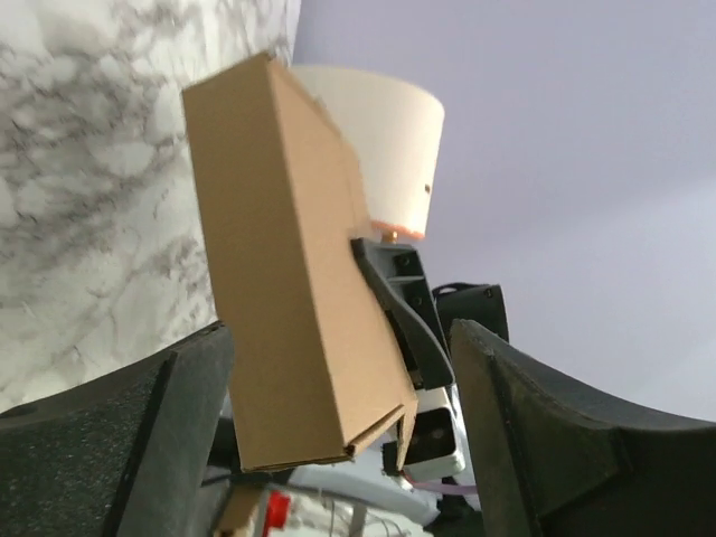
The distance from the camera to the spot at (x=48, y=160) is 240 mm.
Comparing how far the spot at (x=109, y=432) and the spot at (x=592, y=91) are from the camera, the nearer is the spot at (x=109, y=432).
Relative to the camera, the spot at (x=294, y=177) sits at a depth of 192 mm.
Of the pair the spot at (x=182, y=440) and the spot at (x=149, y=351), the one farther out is the spot at (x=149, y=351).
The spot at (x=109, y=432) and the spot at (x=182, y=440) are 33 mm apart.
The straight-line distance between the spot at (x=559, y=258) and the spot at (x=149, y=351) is 690 mm.
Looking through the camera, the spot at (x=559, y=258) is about 799 mm away.
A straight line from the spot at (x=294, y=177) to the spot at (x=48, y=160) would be 154 mm long.
